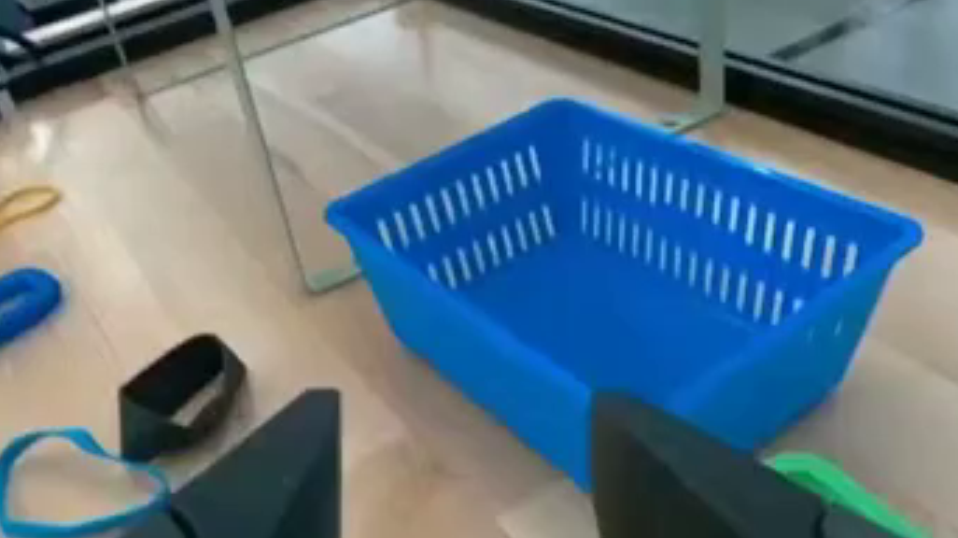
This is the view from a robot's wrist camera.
(1) A case fits the blue plastic basket at column 592, row 256 snugly. Would there be room to spare if the small black clip at column 200, row 362 were put in it instead?
Options: yes | no
Solution: yes
(2) When resizing the outline of the blue plastic basket at column 592, row 256 to match the small black clip at column 200, row 362, would a scale factor above 1 be an error?
Options: no | yes
Solution: yes
